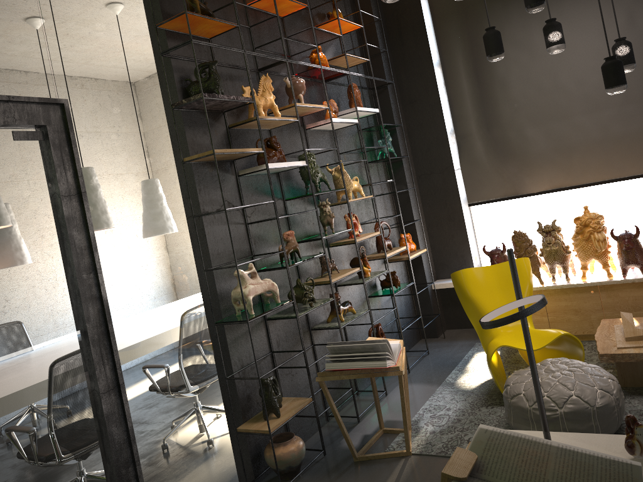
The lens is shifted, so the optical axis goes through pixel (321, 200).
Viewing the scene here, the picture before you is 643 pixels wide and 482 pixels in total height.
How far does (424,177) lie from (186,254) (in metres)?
3.38

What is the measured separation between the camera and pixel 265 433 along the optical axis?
3279mm

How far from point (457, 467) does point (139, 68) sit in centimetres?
284

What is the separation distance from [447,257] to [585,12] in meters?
2.75

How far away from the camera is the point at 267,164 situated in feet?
12.1

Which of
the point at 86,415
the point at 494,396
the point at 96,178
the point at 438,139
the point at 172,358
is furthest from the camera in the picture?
the point at 438,139

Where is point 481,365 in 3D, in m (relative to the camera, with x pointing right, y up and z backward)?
(1.38, -1.42, -4.77)

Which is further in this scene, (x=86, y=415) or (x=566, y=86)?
(x=566, y=86)

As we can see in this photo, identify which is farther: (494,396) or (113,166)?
(494,396)

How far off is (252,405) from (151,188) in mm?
1518

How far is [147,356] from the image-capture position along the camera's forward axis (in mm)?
3023

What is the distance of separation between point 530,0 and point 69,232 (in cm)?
305

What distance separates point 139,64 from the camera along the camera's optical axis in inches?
131

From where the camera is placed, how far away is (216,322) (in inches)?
134

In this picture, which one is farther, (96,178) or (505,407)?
(505,407)

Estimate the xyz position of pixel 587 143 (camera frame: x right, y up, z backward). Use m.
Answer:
(2.50, 0.54, -5.23)

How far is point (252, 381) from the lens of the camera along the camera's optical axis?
3.60 m

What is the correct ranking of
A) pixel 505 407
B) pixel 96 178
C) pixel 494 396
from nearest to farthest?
1. pixel 96 178
2. pixel 505 407
3. pixel 494 396

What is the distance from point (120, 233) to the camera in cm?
301

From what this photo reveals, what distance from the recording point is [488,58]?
92.3ft

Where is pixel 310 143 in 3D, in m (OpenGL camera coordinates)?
(-0.09, 0.49, -4.71)

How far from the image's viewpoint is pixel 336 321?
14.2 ft

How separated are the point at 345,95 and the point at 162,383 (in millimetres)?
3299
